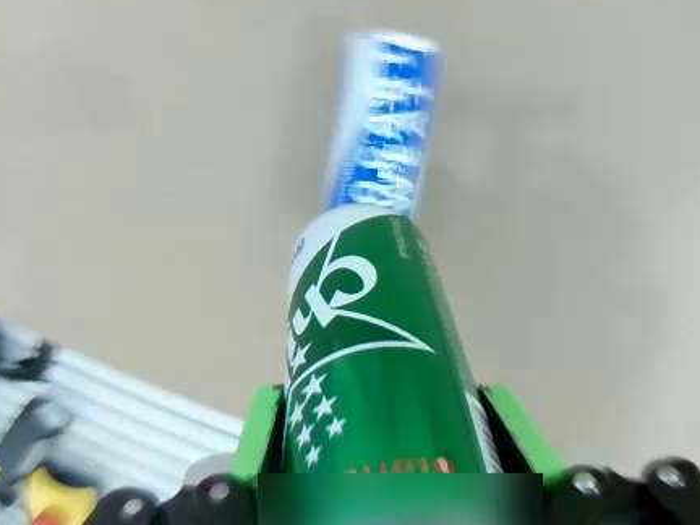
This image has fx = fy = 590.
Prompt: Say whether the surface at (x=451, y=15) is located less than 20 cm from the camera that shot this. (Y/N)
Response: N

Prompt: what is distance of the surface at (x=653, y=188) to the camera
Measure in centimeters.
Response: 36.9 cm

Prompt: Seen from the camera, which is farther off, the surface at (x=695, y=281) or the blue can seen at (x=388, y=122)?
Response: the surface at (x=695, y=281)

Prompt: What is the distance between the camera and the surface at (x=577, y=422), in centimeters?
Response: 42.4 cm

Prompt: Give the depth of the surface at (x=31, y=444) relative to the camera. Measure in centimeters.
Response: 57.2 cm

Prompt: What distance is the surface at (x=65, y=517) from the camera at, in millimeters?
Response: 575 mm

